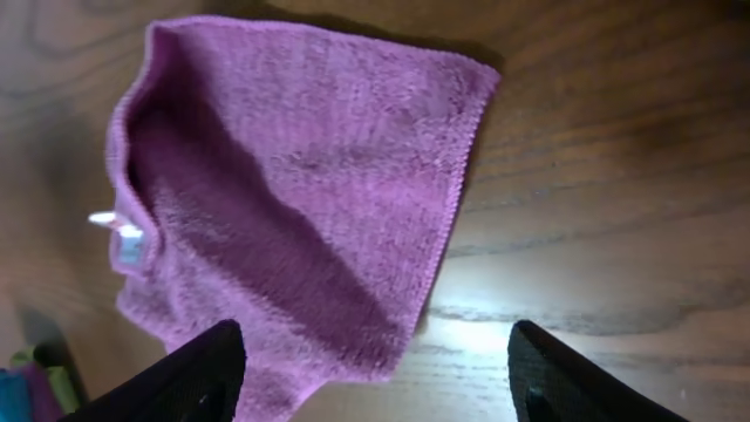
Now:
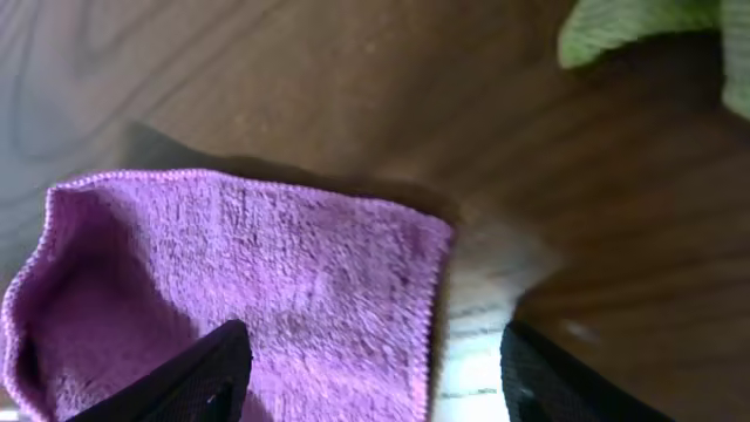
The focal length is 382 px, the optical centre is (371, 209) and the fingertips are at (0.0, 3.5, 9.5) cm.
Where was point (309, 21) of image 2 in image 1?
out of view
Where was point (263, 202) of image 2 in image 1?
[344, 50]
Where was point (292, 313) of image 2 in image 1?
[354, 146]
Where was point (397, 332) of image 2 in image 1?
[447, 149]
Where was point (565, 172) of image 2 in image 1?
[589, 39]
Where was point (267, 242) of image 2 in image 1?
[344, 84]
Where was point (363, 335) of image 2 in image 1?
[419, 152]
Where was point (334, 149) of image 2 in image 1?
[410, 12]
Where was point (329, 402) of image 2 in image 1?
[374, 218]
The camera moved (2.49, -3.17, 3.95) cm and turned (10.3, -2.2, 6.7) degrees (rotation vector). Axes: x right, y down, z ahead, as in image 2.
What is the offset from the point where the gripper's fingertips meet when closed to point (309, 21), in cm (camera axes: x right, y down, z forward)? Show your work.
Same point in image 1: out of view, so can't triangulate
Estimated depth ≈ 11.2 cm
Right of the camera = (x − centre x) × depth / focal length = (309 − 371) × 11.2 / 382 = -1.8 cm
Down from the camera = (y − centre y) × depth / focal length = (21 − 209) × 11.2 / 382 = -5.5 cm
From the fingertips = (right, down, depth) − fingertips = (-1.8, -5.5, 11.2) − (0.0, 3.5, 9.5) = (-1.8, -9.0, 1.7) cm
Between the fingers? no
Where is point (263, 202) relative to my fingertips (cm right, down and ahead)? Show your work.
Same point in image 1: (344, 50)
Lens distortion: small
Corrected for the turn = (344, 50) rotated by (-10.3, 2.2, -6.7) degrees = (346, 129)
Disparity in x = 346 − 263 = 83 px
Pixels from centre = 346 − 371 = -25 px
Depth = (focal length × move right − pixels from centre × move ahead) / disparity = (382 × 2.49 − (-25) × 3.95) / 83 = (951.18 − (-98.75)) / 83 = 1049.93 / 83 = 12.6 cm
Right of the camera = (x − centre x) × depth / focal length = (263 − 371) × 12.6 / 382 = -3.6 cm
Down from the camera = (y − centre y) × depth / focal length = (202 − 209) × 12.6 / 382 = -0.2 cm
From the fingertips = (right, down, depth) − fingertips = (-3.6, -0.2, 12.6) − (0.0, 3.5, 9.5) = (-3.6, -3.7, 3.1) cm
Between the fingers? no
